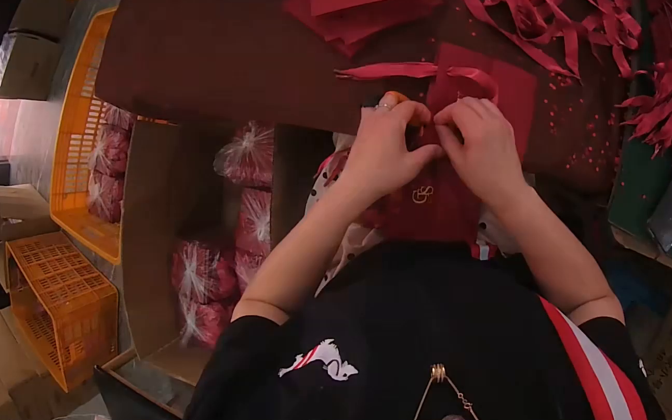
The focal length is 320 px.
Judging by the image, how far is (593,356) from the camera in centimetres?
16.6

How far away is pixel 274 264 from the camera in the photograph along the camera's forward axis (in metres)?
0.354

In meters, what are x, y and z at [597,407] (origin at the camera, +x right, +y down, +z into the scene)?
(0.172, 0.133, 0.128)

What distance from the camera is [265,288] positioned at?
1.170ft

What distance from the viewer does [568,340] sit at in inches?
7.63

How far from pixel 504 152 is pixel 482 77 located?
0.114 metres

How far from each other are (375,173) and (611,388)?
0.289 metres

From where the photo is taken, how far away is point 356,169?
32.5 centimetres

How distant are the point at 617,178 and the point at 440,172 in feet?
0.876

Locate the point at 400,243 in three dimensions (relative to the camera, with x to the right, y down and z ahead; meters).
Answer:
(0.093, 0.048, 0.456)

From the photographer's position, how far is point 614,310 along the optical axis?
0.246 m

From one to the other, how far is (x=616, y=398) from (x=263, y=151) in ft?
2.252

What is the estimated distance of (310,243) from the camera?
12.95 inches

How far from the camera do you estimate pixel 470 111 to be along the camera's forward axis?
297 millimetres

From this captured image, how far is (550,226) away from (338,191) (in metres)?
0.231

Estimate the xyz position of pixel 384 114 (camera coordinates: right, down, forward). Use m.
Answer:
(0.050, -0.102, 0.330)

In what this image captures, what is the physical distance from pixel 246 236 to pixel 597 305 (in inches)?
26.70

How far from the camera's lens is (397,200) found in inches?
17.90
